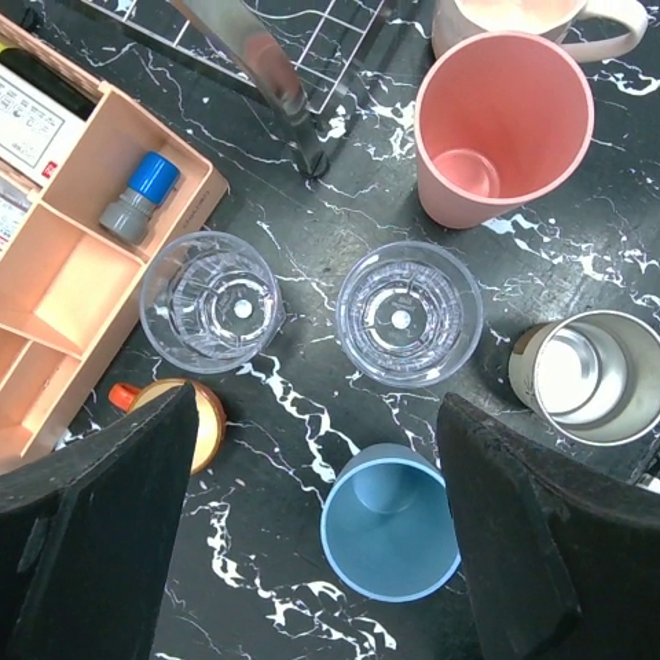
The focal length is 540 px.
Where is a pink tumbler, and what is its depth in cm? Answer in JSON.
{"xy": [505, 102], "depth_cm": 31.4}
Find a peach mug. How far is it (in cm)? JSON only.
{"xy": [459, 19], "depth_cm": 31.1}
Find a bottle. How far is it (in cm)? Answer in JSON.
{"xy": [127, 216], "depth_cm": 38.2}
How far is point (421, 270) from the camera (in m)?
0.350
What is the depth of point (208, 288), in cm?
40.0
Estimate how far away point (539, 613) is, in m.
0.077
